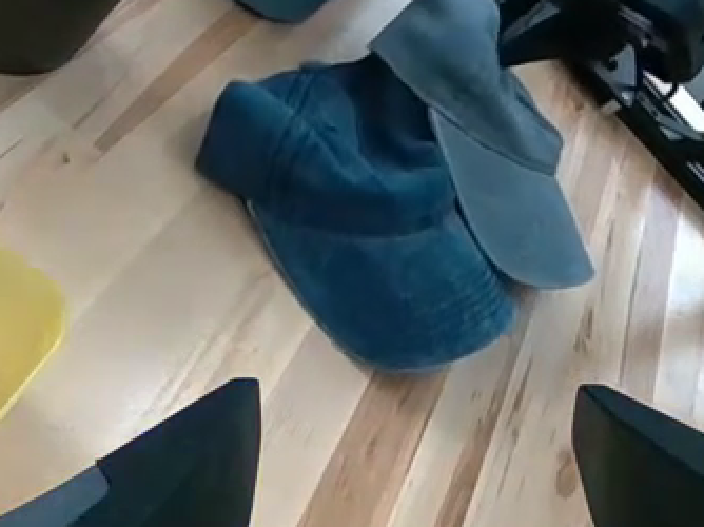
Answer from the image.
To center the hat at <319, 146> on the tool axis, the gripper moves 1.4 inches left and 0.4 inches up.
Projected onto the approach axis, the distance from the fingertips to the hat at <319, 146> comes to 10.1 inches.
